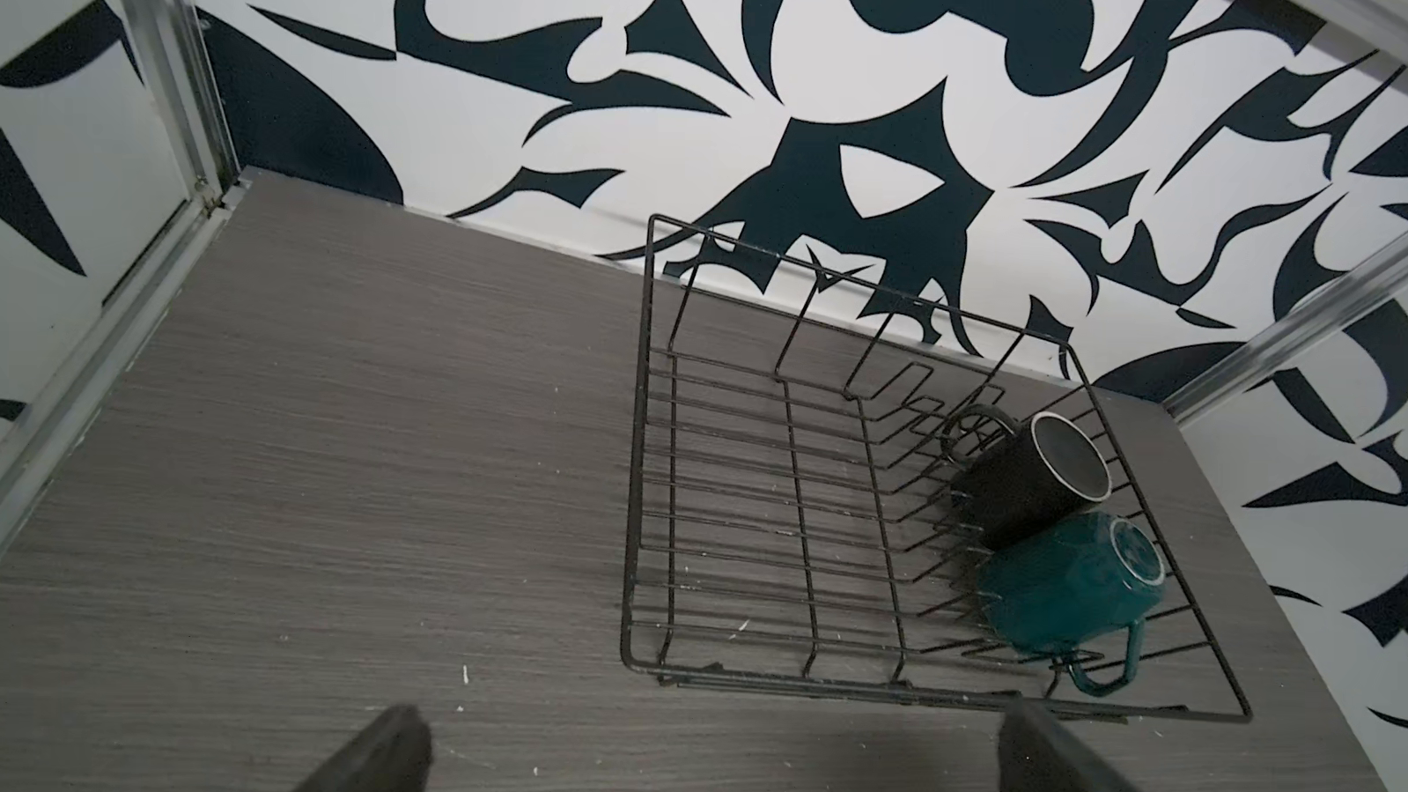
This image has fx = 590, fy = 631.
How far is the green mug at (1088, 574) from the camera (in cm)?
43.2
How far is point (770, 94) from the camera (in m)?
0.504
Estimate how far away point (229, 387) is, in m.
0.388
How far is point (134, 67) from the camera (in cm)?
40.2
